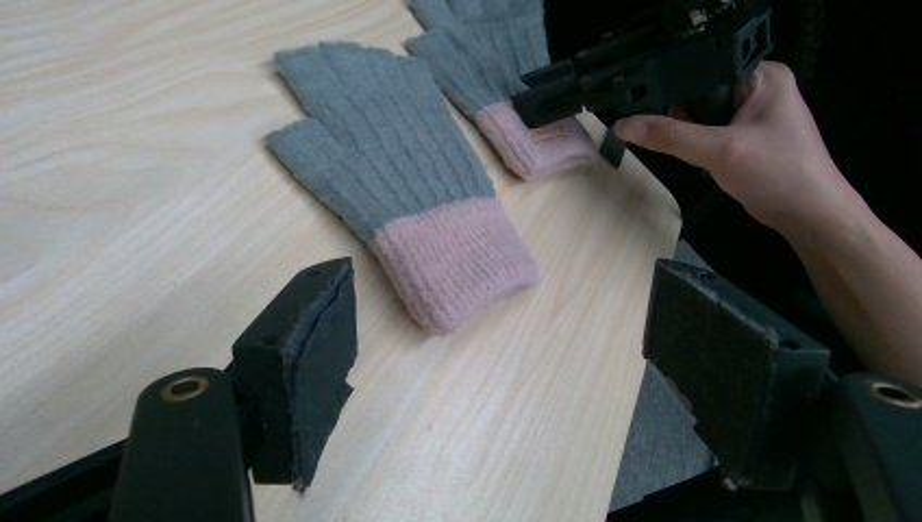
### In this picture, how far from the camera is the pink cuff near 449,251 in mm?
207 mm

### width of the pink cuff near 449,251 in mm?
50 mm

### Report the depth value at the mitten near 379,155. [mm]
222 mm

